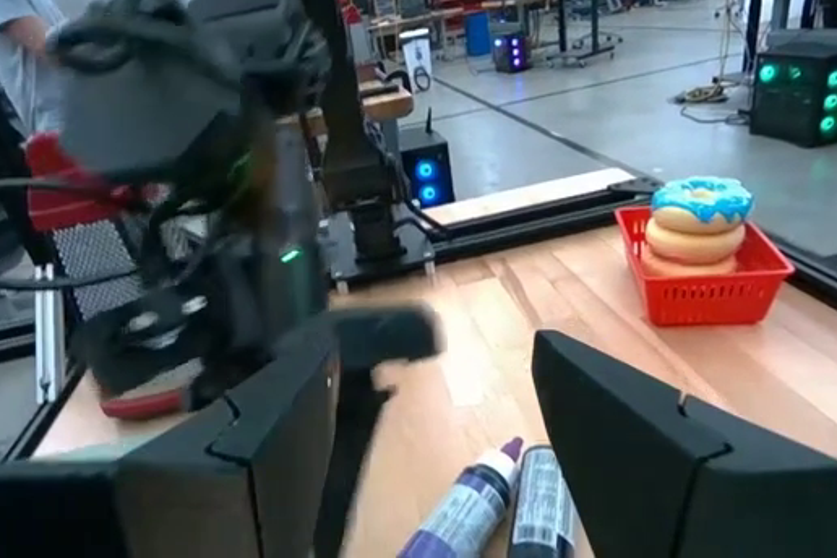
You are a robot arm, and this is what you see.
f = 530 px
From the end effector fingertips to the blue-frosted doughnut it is 0.44 meters.
